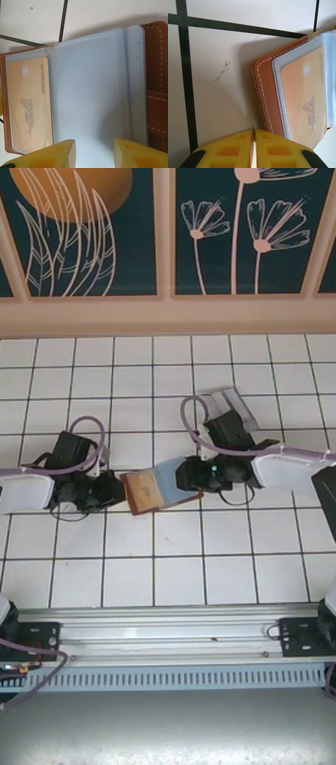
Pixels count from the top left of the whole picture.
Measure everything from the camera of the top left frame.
Compute the norm of the vector from the orange card @ [29, 101] to the surface at [81, 4].
(A) 3.5 inches
(B) 6.2 inches
(C) 11.0 inches
Answer:
A
Compute the norm of the vector from the surface at [112, 22] to the surface at [70, 135].
(A) 14.7 inches
(B) 31.1 inches
(C) 3.3 inches
(D) 7.0 inches
Answer:
C
Compute the norm of the vector from the surface at [37, 67] to the surface at [76, 94].
(A) 1.0 inches
(B) 1.8 inches
Answer:
B
Compute the norm of the vector from the surface at [155, 101] to the surface at [135, 15].
(A) 12.7 inches
(B) 2.1 inches
(C) 3.8 inches
(D) 6.9 inches
Answer:
B
